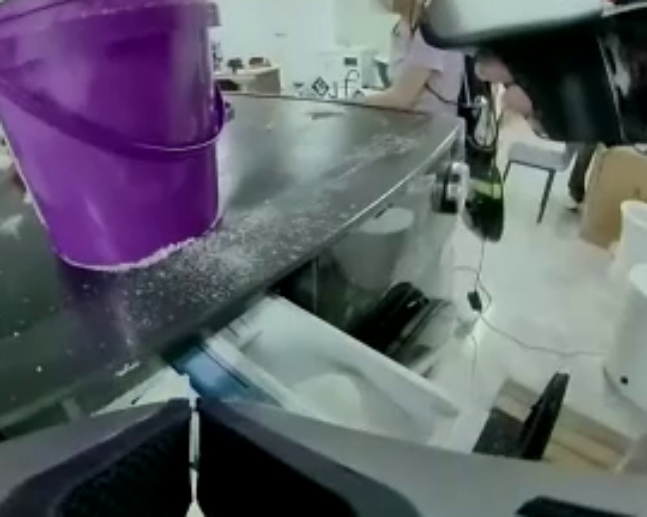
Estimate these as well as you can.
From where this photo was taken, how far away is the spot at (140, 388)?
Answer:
around 174 millimeters
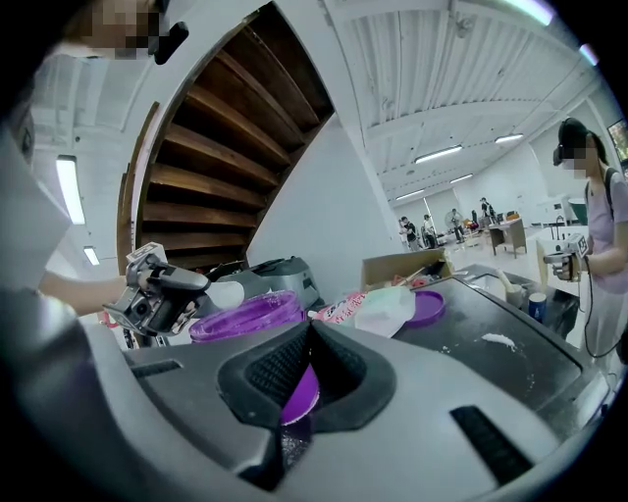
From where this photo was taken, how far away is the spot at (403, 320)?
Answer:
around 276 millimeters
